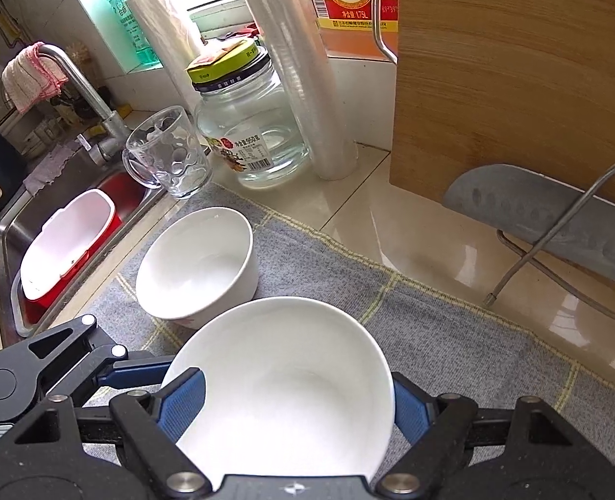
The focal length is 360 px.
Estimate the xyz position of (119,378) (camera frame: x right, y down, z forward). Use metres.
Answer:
(-0.092, 0.061, 0.154)

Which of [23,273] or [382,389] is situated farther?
[23,273]

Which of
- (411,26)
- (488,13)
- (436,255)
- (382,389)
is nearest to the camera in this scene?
(382,389)

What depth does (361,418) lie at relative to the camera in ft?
0.416

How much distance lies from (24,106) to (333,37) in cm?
54.5

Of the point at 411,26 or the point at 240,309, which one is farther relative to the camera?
the point at 411,26

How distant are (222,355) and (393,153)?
177 mm

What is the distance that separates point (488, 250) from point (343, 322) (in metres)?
0.180

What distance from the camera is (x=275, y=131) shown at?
1.133 feet

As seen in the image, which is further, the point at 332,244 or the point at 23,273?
the point at 23,273

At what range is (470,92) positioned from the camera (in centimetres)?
18.6

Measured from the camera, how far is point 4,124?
92.1 cm

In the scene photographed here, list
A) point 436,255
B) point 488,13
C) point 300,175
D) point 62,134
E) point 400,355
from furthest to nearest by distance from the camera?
1. point 62,134
2. point 300,175
3. point 436,255
4. point 400,355
5. point 488,13

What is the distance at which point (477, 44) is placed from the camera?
0.550 ft

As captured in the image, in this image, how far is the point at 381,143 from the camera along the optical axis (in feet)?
1.226

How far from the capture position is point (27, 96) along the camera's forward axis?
453 mm

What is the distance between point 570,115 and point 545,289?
134 mm

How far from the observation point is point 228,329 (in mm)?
155

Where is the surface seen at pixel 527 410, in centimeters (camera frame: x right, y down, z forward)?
(5.7, 3.9, 7.5)

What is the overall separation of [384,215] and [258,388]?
21.0cm

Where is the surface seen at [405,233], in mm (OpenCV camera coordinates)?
(82, -15, 300)

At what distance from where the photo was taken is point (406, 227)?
30.4cm

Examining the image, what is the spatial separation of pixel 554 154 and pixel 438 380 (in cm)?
15.5
